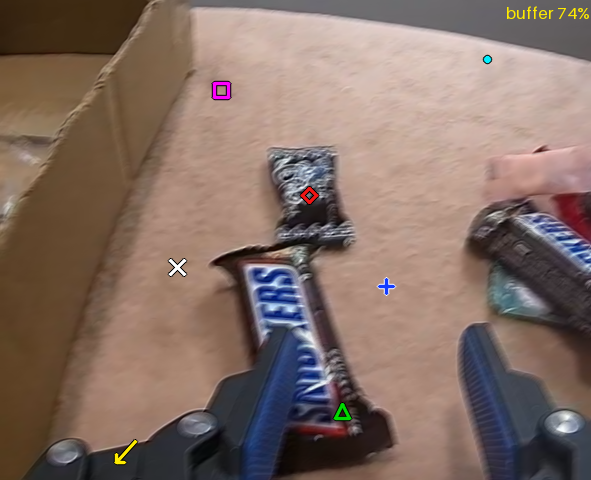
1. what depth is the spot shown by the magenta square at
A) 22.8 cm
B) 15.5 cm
A) 22.8 cm
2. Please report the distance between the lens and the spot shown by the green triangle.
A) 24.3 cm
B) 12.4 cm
B) 12.4 cm
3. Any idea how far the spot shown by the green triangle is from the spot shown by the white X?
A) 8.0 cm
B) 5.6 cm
A) 8.0 cm
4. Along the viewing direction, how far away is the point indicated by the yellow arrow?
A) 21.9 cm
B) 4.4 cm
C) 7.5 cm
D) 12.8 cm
C) 7.5 cm
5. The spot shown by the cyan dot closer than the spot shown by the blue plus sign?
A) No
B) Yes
A) No
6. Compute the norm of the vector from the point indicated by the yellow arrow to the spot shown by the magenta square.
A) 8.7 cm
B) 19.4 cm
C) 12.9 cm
B) 19.4 cm
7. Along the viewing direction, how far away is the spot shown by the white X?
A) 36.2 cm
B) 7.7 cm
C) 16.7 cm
C) 16.7 cm
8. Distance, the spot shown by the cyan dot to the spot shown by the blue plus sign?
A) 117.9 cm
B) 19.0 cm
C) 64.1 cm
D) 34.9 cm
B) 19.0 cm
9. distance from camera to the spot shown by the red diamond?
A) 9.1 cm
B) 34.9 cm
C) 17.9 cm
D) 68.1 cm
C) 17.9 cm
